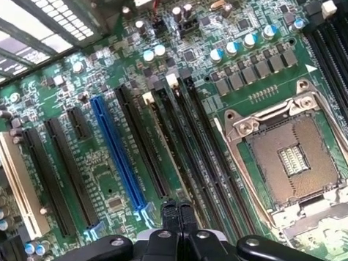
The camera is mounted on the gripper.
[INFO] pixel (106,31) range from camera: 8.7 inches.
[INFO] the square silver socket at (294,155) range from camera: 8.4 inches.
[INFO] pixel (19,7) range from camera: 5.9 inches.
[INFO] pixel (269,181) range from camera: 8.3 inches.
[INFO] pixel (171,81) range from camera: 7.9 inches.
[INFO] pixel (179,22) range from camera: 8.6 inches.
